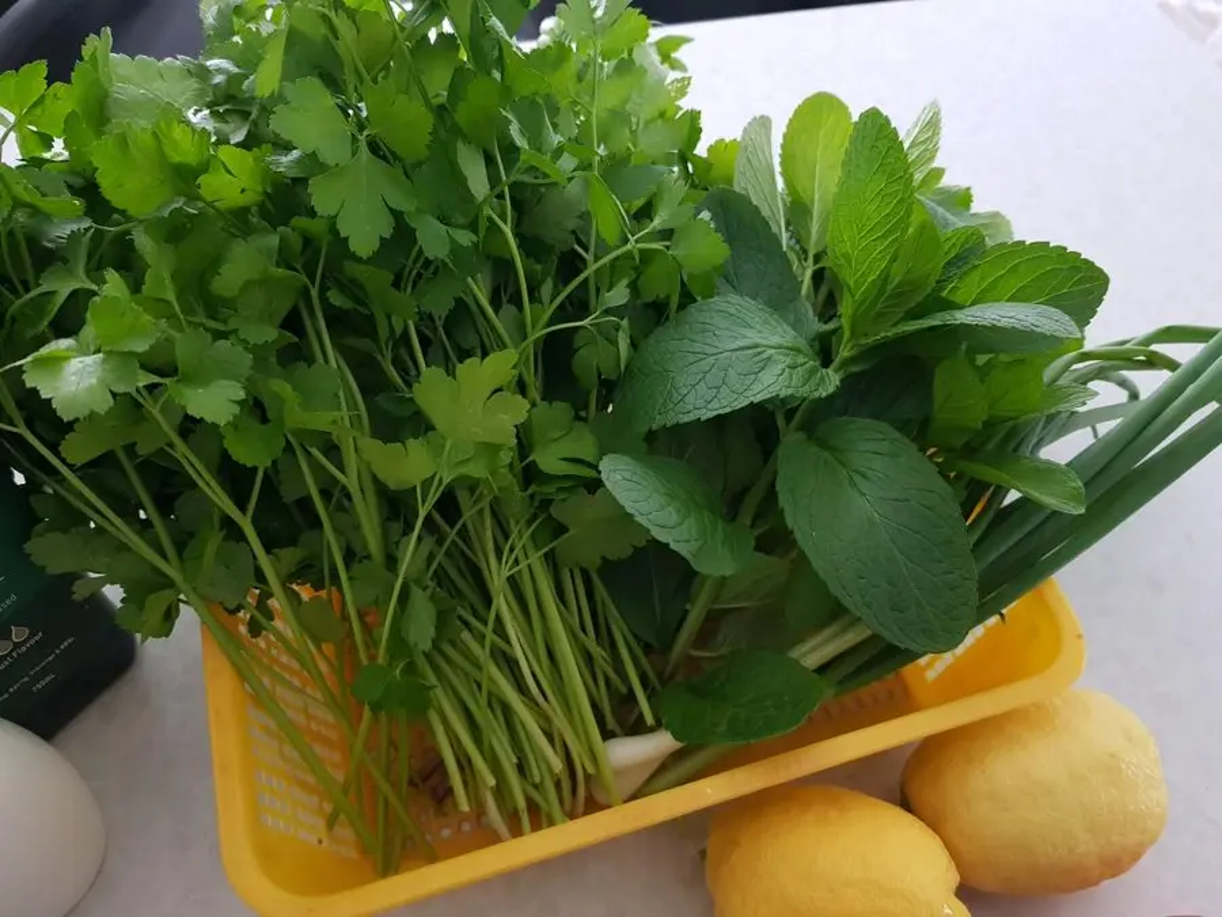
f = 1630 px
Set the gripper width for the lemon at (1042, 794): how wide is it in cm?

~6.0 centimetres.

